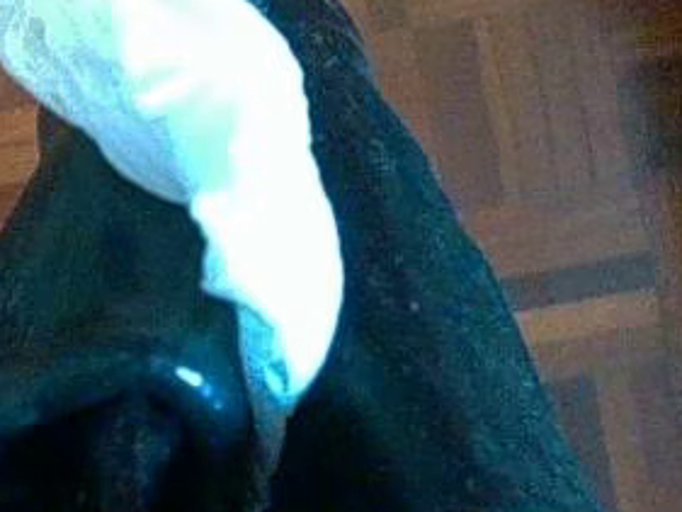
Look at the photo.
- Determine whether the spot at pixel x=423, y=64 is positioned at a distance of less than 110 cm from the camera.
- Yes
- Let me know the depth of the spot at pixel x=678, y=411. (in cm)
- It's 69.5 cm away.
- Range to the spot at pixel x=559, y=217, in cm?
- The depth is 66.9 cm.
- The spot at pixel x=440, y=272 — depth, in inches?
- That's 2.6 in.
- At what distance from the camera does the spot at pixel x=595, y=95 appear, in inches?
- 25.7 in.
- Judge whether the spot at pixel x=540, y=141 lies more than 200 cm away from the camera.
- No
